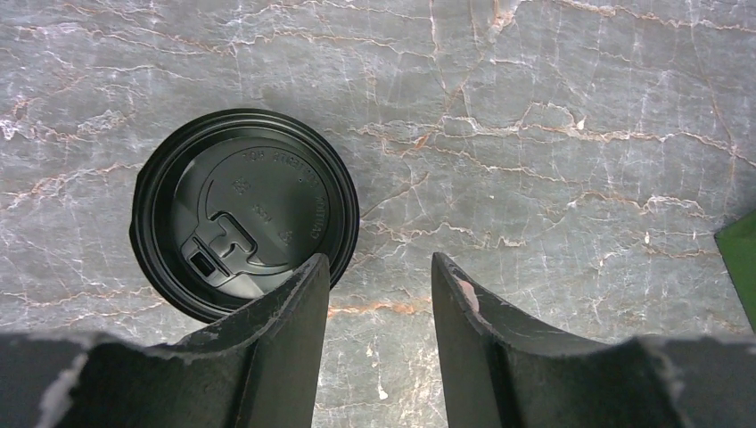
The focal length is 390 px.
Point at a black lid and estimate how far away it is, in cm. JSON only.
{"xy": [245, 195], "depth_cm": 17.8}
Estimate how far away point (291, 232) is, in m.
0.18
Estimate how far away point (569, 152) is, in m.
0.22
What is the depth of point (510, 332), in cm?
7.7
